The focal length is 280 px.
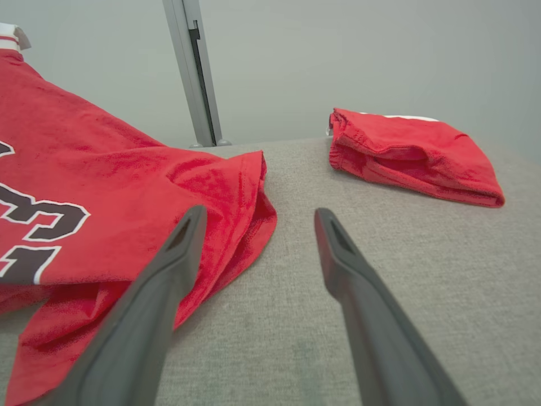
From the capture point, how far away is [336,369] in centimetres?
14.2

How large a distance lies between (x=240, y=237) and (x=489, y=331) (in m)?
0.155

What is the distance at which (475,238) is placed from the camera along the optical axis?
0.680 ft

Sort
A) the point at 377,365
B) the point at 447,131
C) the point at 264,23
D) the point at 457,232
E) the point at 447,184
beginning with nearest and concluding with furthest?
the point at 377,365 < the point at 457,232 < the point at 447,184 < the point at 447,131 < the point at 264,23

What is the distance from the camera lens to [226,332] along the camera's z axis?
0.159 meters

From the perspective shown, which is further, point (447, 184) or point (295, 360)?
point (447, 184)

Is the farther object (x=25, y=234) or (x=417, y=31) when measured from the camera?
(x=417, y=31)

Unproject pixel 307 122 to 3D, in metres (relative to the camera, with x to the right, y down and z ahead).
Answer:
(0.087, -0.191, 0.653)

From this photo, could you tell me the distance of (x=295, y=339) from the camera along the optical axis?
155mm

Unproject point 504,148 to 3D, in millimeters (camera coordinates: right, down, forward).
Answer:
(284, -66, 334)

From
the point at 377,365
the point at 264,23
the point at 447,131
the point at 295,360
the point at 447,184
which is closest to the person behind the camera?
the point at 377,365

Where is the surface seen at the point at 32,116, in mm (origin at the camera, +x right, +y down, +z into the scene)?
(-197, -72, 217)

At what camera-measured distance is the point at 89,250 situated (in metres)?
0.158

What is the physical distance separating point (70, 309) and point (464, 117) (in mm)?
800

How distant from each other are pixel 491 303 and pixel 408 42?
0.568 m

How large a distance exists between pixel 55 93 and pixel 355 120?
0.923ft

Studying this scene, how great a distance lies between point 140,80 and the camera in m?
0.578

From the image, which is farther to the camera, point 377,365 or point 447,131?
point 447,131

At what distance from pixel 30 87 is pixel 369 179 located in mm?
315

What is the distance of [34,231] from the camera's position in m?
0.167

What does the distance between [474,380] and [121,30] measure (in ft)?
2.299

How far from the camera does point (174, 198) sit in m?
0.198

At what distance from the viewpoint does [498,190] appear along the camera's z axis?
22.7cm
